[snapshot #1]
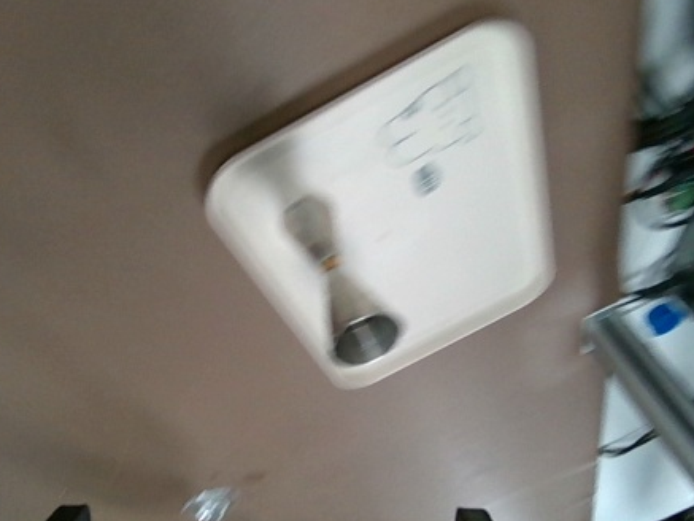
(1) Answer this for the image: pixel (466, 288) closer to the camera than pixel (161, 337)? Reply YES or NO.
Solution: NO
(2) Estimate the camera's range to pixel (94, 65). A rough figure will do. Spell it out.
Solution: three hundred nineteen millimetres
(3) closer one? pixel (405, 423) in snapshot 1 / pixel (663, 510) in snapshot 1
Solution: pixel (405, 423) in snapshot 1
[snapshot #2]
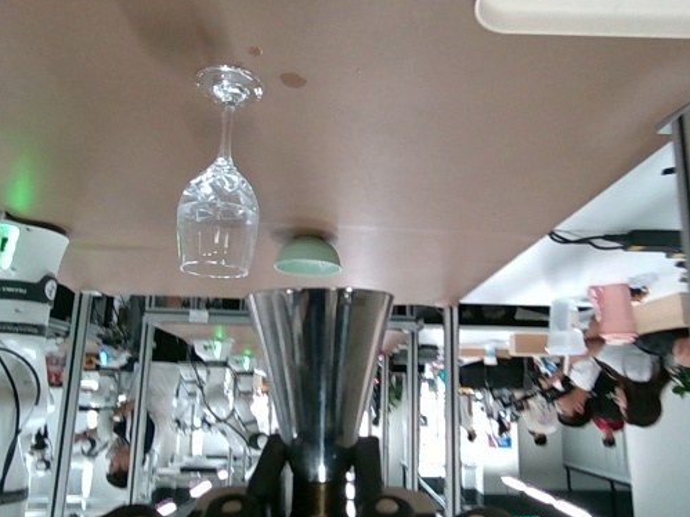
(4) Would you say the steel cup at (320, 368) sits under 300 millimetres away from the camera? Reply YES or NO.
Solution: YES
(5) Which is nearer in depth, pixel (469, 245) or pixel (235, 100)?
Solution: pixel (235, 100)
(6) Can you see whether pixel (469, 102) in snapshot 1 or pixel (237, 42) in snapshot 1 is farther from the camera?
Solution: pixel (469, 102) in snapshot 1
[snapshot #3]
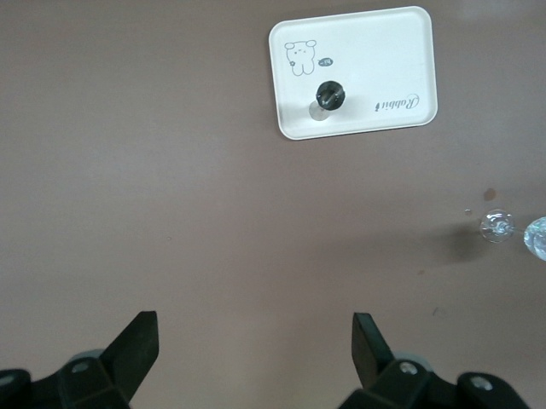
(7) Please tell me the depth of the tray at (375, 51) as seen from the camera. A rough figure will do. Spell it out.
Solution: six hundred twenty-nine millimetres
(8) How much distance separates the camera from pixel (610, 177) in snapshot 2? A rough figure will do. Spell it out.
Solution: seven hundred forty-nine millimetres
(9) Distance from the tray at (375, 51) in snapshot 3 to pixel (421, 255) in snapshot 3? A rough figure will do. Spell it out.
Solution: four hundred thirteen millimetres
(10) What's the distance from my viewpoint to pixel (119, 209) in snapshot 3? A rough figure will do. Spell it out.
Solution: six hundred fifty-six millimetres
